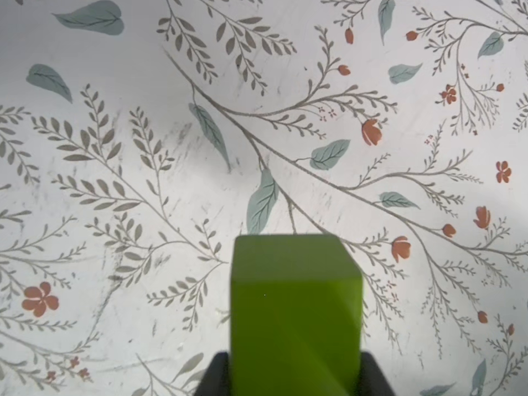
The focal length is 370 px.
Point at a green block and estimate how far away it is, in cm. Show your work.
Pixel: (296, 275)
Edges: (230, 363), (359, 364)
Size in pixels = √((359 - 230)² + (364 - 363)²) = 129 px
Real size ≈ 2.8 cm
Depth = focal length · real size / size in pixels = 370 · 2.8 / 129 = 8.0 cm
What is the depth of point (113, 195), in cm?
18.6
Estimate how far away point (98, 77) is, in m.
0.191
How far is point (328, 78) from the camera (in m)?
0.239
